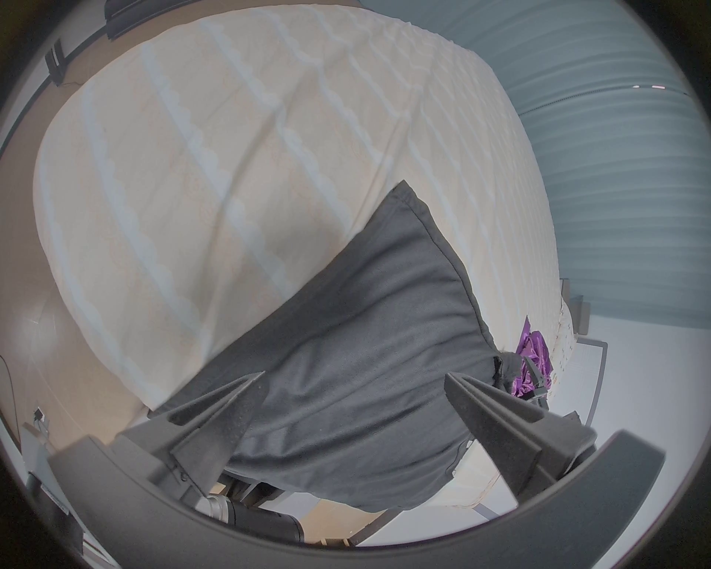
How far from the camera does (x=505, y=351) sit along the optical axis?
37.8 centimetres

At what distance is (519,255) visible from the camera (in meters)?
0.390

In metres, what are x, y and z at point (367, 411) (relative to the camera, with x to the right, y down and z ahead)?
(0.014, 0.137, 0.184)

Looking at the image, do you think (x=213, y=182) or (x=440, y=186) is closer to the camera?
(x=213, y=182)

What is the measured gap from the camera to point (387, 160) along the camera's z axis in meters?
0.181

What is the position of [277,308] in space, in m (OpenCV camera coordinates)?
(-0.060, 0.019, 0.143)

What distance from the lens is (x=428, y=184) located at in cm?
21.4

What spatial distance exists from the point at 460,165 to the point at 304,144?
0.805 ft

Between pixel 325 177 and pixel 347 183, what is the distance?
21mm

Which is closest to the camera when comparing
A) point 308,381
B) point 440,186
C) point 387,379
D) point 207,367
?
point 207,367

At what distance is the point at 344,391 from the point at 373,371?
3.4 centimetres

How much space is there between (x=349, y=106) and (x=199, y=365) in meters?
0.277

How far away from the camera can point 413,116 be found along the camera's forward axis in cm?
19.9

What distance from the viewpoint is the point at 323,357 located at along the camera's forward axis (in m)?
0.155

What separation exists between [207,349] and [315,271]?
0.104 m

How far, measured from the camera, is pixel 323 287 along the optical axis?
0.149 meters

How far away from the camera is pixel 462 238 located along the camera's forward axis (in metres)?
0.250

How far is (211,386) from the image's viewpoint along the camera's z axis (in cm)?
11.3

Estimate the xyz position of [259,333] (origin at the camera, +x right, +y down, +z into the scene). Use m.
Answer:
(-0.069, 0.036, 0.130)

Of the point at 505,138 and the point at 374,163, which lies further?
the point at 505,138

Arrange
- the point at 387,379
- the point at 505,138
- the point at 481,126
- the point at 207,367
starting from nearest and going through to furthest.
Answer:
the point at 207,367 → the point at 387,379 → the point at 481,126 → the point at 505,138

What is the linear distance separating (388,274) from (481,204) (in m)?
0.248

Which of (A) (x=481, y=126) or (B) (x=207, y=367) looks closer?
(B) (x=207, y=367)
